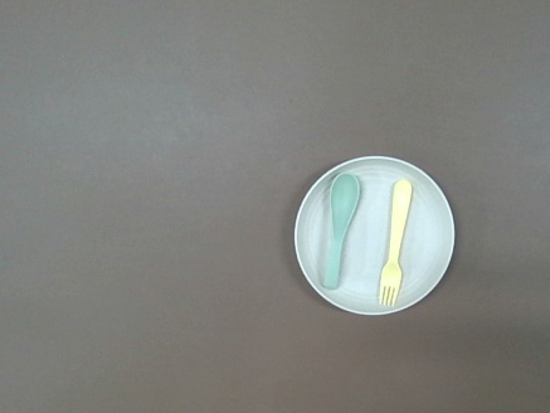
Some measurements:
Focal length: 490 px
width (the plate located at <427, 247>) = 20.3 cm
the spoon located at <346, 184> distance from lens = 60.6 cm
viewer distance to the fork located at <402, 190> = 60.9 cm
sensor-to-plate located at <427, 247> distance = 62.9 cm
